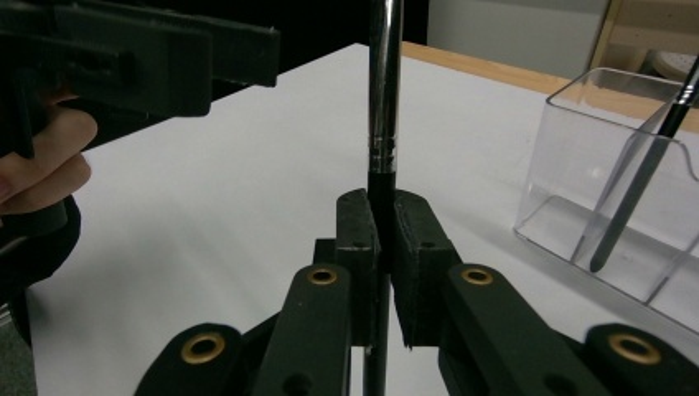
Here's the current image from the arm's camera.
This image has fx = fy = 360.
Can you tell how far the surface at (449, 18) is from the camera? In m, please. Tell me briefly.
From the viewpoint of this photo, the surface at (449, 18) is 1.542 meters away.
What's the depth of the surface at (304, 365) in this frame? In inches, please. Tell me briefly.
The surface at (304, 365) sits 1.9 inches from the camera.
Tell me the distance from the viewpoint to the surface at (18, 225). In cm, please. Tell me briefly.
The surface at (18, 225) is at a depth of 17.7 centimeters.
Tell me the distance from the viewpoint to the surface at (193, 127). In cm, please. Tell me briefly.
The camera is separated from the surface at (193, 127) by 43.2 centimeters.
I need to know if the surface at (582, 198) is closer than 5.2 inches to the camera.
no
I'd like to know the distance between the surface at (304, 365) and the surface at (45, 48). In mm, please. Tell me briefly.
Taking depth into account, the surface at (304, 365) and the surface at (45, 48) are 106 millimeters apart.
